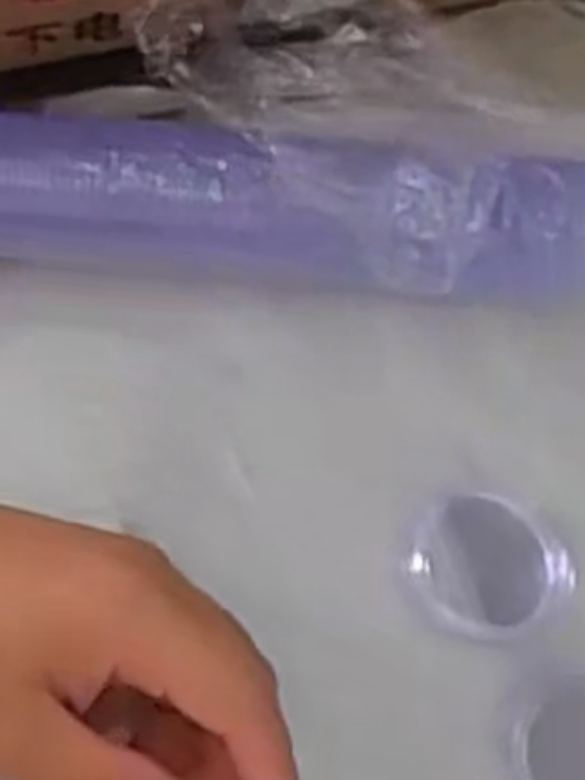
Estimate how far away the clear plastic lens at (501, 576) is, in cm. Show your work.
Opposite edges: (404, 568), (574, 568)
Physical span ≈ 5.1 cm
Span in the image = 574 − 404 = 170 px
Focal length ≈ 1390 px
Distance from the camera = focal length × physical span ÷ span in the image = 1390 × 5.1 ÷ 170 = 41.7 cm
